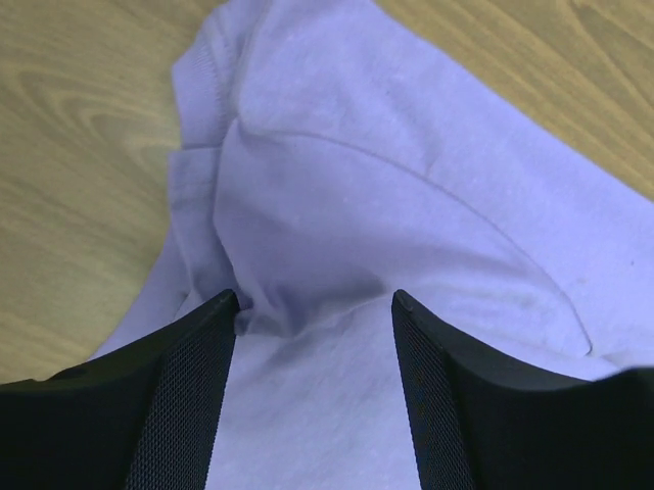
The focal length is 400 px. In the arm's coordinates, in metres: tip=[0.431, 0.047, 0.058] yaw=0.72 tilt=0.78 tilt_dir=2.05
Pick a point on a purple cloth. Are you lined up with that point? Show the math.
Purple cloth: pixel (348, 168)
Spot straight below the gripper: (299, 283)
Error right in the image ≈ 0.022 m
Error up in the image ≈ 0.050 m
Image right, in the arm's axes = (cos(yaw), sin(yaw)) = (cos(0.72), sin(0.72)) = (0.752, 0.659)
Image up, in the arm's axes = (-sin(yaw), cos(yaw)) = (-0.659, 0.752)
Move = error right * image right + error up * image up = 0.022 * (0.752, 0.659) + 0.050 * (-0.659, 0.752) = (-0.016, 0.052) m
Goal = tip + move = (0.431, 0.047) + (-0.016, 0.052) = (0.415, 0.099) m
Length of the move = sqrt((-0.016)^2 + 0.052^2) = 0.054 m
Lined up (within 0.02 m)? 0.054 >= 0.02, so no
